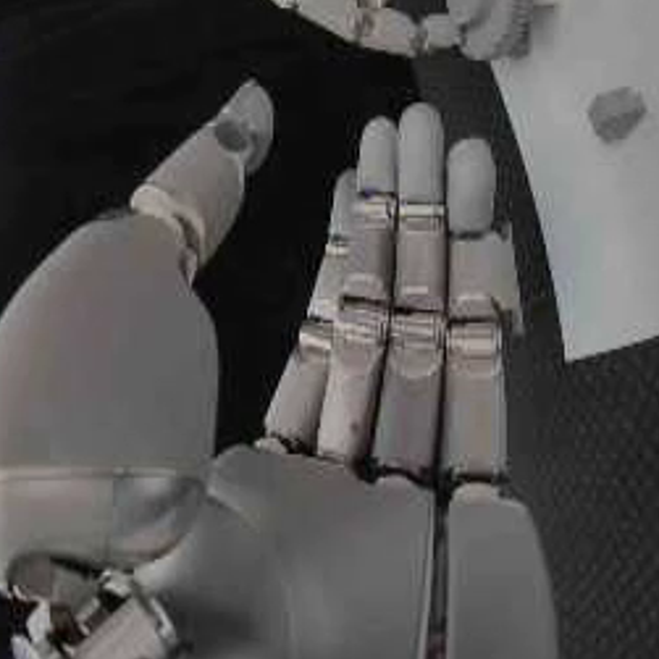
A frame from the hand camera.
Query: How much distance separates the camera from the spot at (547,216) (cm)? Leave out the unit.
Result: 19.2
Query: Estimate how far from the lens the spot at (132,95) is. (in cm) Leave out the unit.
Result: 67.5
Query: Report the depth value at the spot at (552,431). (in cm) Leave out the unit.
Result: 22.7
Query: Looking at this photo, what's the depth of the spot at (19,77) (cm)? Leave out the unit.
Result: 73.8
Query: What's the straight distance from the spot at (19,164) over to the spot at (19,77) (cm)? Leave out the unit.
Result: 37.0
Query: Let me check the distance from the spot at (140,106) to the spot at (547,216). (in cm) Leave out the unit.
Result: 81.7
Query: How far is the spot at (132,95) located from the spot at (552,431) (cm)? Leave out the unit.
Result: 91.2
